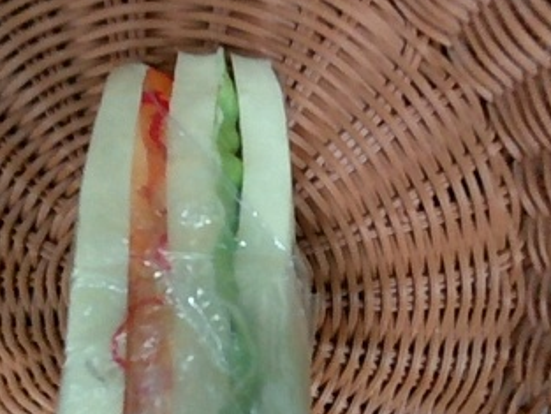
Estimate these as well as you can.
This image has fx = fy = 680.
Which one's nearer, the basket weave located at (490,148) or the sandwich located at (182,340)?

sandwich

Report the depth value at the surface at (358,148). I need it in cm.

20.4

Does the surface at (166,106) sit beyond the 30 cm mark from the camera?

no

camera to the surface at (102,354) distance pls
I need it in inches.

6.1

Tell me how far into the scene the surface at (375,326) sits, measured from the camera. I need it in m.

0.218

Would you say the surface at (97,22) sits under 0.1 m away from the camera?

no

